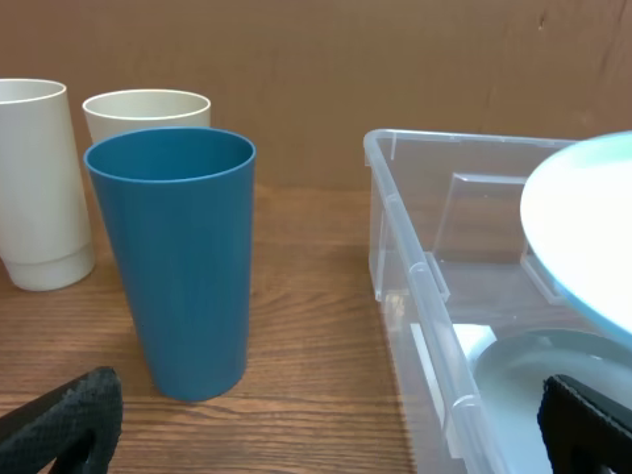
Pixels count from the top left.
Q1. Could you estimate how far the surface at (x=352, y=136) is from the camera? Measure in cm.
A1. Close to 58.8 cm.

Q2. Give me the depth of the surface at (x=377, y=449). Measure in cm.
A2. Roughly 26.8 cm.

Q3. The surface at (x=277, y=358) further away than the surface at (x=450, y=84)? Write 1 for yes and 0 for no.
A3. 0

Q4. Give me the range from the camera to the surface at (x=134, y=129). Measure in cm.
A4. Somewhere near 29.0 cm.

Q5. How far does the camera sit from the surface at (x=44, y=190)? Measure in cm.
A5. The surface at (x=44, y=190) sits about 34.5 cm away.

Q6. Find the distance between the surface at (x=44, y=190) and the surface at (x=352, y=136). Measure in cm.
A6. ~37.4 cm

